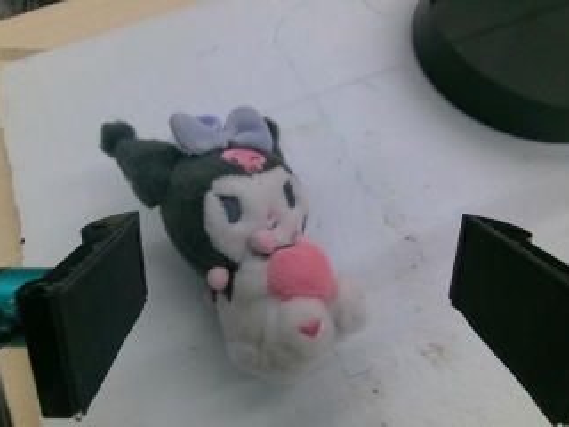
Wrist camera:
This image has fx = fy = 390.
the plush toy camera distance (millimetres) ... 148
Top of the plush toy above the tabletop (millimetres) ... 64
